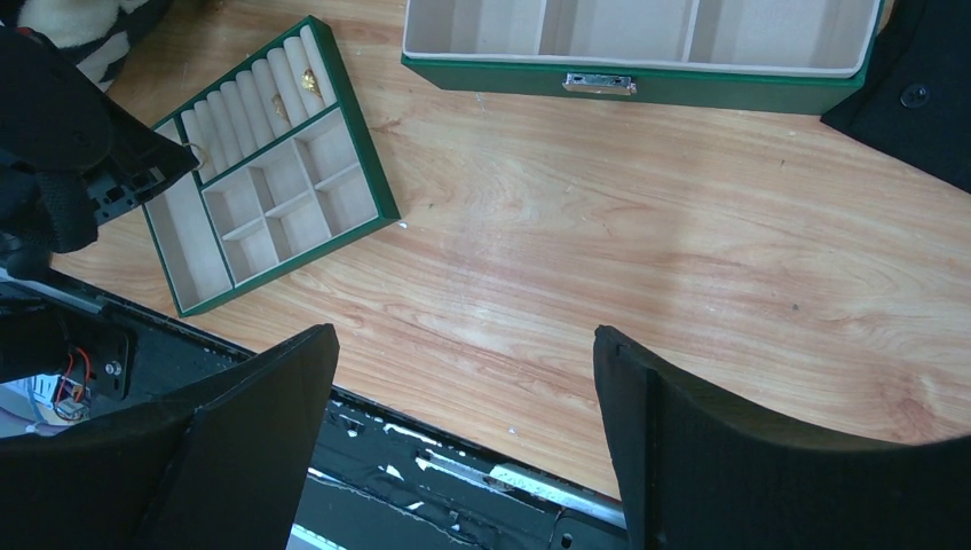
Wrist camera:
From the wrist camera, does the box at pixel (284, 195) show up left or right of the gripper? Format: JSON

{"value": "left"}

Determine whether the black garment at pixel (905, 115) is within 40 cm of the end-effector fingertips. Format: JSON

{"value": true}

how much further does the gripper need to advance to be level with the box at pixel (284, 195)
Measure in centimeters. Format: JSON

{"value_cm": 21.4}

